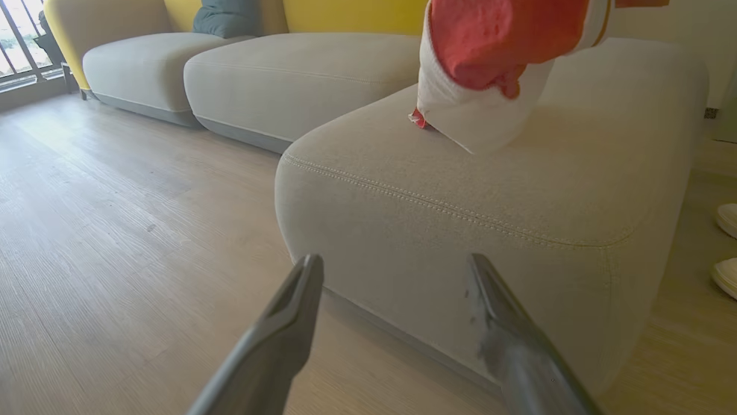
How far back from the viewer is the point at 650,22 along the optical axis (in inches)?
48.56

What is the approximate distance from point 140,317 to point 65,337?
14.7 centimetres

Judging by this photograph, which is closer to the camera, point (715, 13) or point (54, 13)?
point (715, 13)

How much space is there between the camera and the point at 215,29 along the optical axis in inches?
69.16

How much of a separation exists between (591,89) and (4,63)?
3574 millimetres

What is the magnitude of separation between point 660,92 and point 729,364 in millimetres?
478

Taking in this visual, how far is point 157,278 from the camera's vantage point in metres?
0.895

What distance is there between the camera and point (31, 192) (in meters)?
1.384

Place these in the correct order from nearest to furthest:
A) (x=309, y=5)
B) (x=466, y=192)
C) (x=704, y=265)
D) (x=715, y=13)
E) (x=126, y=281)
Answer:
1. (x=466, y=192)
2. (x=704, y=265)
3. (x=126, y=281)
4. (x=715, y=13)
5. (x=309, y=5)

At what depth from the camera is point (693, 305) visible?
2.098ft

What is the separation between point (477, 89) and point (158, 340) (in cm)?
73.5

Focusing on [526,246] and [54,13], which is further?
[54,13]

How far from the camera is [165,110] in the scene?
5.566 ft

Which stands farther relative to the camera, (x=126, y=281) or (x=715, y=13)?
(x=715, y=13)

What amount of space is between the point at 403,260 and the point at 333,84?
695 millimetres

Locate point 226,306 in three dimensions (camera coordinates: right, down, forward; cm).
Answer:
(-29.8, 20.9, 79.0)

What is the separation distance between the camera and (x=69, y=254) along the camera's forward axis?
1.023 meters

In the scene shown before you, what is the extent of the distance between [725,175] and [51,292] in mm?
1853

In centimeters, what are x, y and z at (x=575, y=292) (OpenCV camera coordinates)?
(20.3, 8.4, 34.0)

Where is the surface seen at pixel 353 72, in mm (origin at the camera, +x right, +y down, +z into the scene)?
(-38, -355, 986)

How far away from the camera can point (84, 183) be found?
1.398m

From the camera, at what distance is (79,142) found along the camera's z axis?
70.47 inches

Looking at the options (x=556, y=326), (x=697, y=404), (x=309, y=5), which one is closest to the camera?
(x=556, y=326)
